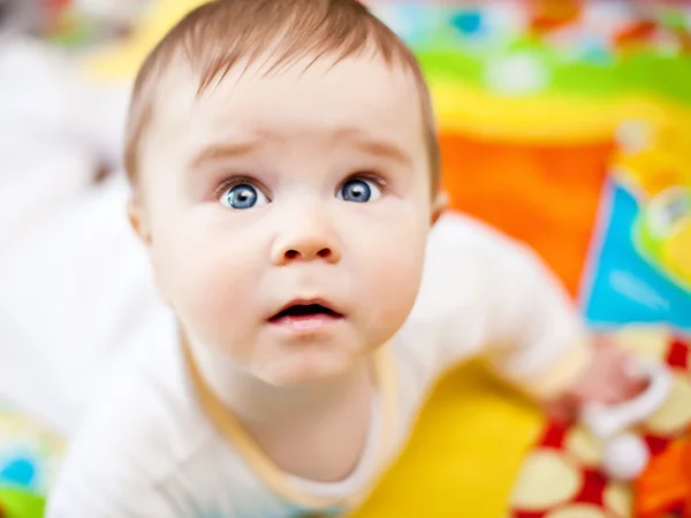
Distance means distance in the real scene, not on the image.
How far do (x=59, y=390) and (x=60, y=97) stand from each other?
45 centimetres

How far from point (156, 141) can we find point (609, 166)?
727 mm

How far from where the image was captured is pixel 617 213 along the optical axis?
97 cm

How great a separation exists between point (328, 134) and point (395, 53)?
74 millimetres

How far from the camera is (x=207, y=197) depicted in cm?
43

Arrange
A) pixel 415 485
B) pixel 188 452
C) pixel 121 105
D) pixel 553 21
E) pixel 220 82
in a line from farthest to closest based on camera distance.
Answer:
1. pixel 553 21
2. pixel 121 105
3. pixel 415 485
4. pixel 188 452
5. pixel 220 82

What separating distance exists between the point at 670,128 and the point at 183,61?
0.80m

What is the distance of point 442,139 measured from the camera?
3.50 feet

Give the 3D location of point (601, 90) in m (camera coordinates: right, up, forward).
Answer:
(0.36, 0.24, 1.14)

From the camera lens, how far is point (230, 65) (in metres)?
0.42

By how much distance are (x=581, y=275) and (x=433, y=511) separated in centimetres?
35

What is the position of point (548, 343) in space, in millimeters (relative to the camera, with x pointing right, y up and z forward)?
(186, -77, 735)

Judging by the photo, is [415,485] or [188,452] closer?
[188,452]

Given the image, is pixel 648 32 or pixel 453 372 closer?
pixel 453 372

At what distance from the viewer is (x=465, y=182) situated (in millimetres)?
1014

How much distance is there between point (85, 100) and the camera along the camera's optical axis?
107 cm

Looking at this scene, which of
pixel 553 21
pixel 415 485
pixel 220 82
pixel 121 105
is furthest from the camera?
pixel 553 21

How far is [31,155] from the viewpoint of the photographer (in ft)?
3.26

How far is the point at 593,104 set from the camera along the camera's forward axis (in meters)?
1.11

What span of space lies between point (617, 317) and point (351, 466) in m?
0.40

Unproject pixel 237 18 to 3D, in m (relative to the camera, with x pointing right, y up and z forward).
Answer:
(-0.06, 0.13, 0.43)

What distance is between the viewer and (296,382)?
43cm

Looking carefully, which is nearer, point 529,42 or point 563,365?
point 563,365
